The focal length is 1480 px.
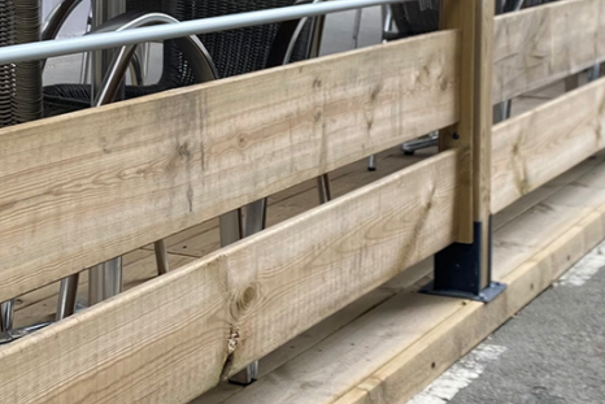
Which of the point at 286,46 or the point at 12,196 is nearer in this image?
the point at 12,196

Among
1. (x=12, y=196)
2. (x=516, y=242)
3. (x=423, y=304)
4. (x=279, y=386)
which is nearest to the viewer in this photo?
(x=12, y=196)

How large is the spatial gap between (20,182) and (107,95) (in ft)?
2.75

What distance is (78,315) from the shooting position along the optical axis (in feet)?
7.85

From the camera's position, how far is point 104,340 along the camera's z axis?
2.46 meters

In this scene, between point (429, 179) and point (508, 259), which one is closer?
point (429, 179)

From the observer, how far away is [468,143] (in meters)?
4.11

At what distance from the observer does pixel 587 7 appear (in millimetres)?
5298

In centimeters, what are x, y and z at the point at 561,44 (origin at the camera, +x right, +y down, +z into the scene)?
(87, -53, 502)

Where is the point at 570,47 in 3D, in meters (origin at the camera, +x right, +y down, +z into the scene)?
(0.92, -0.53, 5.12)

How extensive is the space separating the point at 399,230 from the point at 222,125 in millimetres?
1035

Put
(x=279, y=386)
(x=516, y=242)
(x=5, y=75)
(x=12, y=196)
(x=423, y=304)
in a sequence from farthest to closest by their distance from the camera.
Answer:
(x=516, y=242) → (x=423, y=304) → (x=279, y=386) → (x=5, y=75) → (x=12, y=196)

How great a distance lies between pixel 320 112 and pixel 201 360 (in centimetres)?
69

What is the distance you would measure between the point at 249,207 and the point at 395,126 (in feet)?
1.34

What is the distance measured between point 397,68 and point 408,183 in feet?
1.03

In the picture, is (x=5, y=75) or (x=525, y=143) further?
(x=525, y=143)

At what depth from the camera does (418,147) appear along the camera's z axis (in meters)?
6.21

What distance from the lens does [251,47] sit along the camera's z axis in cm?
389

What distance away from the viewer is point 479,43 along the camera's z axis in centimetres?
405

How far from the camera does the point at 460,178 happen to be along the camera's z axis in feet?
13.5

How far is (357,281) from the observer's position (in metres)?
3.50

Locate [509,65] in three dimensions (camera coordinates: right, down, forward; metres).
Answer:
(0.63, -0.41, 4.49)

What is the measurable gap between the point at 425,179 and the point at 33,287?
177cm
